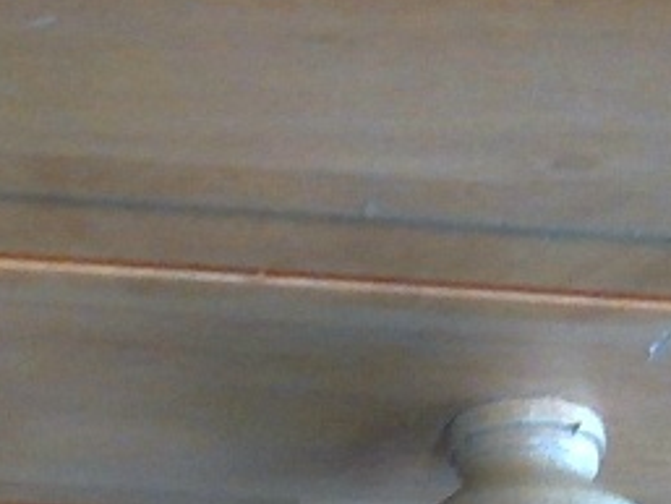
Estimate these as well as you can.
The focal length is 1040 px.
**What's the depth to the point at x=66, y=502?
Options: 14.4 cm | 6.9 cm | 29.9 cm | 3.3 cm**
14.4 cm

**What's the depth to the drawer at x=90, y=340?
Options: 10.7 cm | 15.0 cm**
10.7 cm

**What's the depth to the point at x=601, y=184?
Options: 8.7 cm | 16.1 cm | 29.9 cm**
8.7 cm

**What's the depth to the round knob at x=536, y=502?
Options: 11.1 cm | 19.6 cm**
11.1 cm

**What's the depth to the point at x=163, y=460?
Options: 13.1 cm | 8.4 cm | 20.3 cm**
13.1 cm

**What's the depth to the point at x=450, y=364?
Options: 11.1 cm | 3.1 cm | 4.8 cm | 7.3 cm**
11.1 cm

